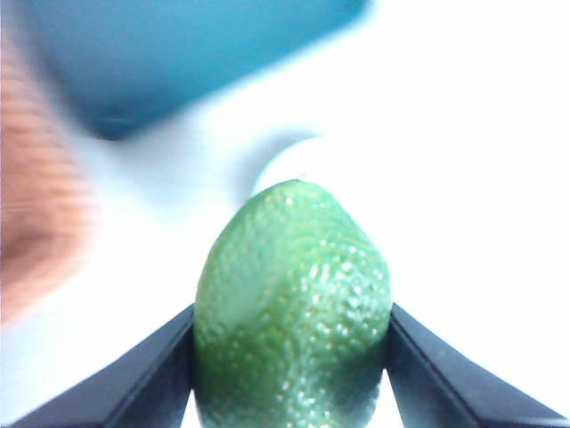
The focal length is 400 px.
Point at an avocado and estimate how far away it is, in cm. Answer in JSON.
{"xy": [294, 312], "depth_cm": 8.5}
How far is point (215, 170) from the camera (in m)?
0.30
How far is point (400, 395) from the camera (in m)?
0.10
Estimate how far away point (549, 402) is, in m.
0.40
